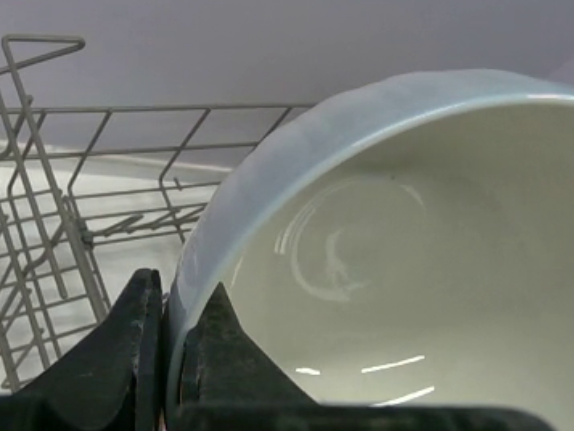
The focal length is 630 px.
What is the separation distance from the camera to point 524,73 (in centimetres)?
79.9

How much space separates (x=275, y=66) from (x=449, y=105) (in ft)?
1.884

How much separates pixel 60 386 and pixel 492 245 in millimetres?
126

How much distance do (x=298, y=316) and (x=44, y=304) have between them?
43.4cm

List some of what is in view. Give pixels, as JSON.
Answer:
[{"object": "rack", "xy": [60, 211]}]

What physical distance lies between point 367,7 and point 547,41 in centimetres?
25.3

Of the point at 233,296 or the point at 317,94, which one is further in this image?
the point at 317,94

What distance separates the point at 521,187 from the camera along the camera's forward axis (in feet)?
0.519

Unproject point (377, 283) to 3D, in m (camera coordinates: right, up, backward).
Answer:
(0.025, -0.019, -0.181)

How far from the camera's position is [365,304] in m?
0.182

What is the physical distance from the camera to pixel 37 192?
579 millimetres

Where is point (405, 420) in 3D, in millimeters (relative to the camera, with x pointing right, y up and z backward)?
(6, -11, -34)

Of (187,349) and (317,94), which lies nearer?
(187,349)

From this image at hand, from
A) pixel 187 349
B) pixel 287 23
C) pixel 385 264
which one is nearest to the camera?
pixel 187 349

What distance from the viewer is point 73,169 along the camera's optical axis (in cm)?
63.6

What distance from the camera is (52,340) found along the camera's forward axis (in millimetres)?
533

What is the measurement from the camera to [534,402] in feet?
0.567

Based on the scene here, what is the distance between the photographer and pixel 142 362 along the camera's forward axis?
90 millimetres
